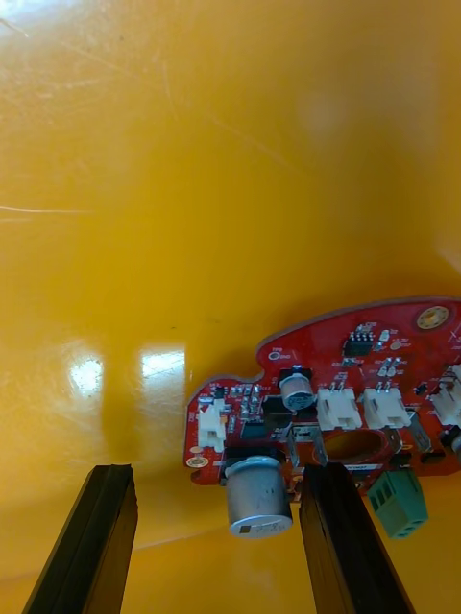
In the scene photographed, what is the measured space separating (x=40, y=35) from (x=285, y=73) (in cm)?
3.9

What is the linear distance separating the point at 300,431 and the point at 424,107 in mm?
75

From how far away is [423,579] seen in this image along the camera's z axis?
110 mm

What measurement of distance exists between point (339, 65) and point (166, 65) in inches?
1.13

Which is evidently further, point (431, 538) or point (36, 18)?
point (431, 538)

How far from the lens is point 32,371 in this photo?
0.089 m

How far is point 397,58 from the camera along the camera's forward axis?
63 millimetres

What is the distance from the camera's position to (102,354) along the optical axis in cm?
8.8

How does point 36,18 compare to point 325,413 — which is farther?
point 325,413

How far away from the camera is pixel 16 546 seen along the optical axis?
0.409ft

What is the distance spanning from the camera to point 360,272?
8.3 centimetres

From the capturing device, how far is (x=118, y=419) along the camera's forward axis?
0.099 m

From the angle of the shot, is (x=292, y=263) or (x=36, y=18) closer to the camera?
(x=36, y=18)

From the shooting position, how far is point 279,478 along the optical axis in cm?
9.6

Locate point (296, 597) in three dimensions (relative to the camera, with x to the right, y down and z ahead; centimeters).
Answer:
(2.3, 9.1, 11.3)

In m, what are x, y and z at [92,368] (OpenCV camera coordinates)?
(-0.031, 0.017, 0.090)

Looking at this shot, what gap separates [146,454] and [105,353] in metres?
0.037

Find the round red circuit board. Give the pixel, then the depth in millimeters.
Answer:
(327, 384), 83 millimeters
